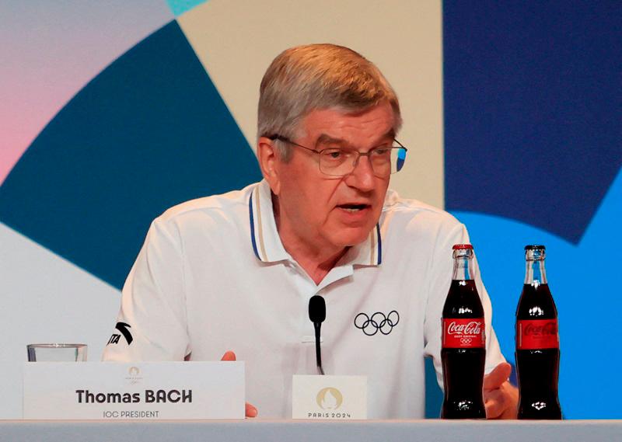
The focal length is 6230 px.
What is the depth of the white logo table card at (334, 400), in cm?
845.5
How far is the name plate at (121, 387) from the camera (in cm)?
839.8
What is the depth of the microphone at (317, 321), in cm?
878.2
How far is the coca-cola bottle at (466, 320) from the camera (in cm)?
859.9
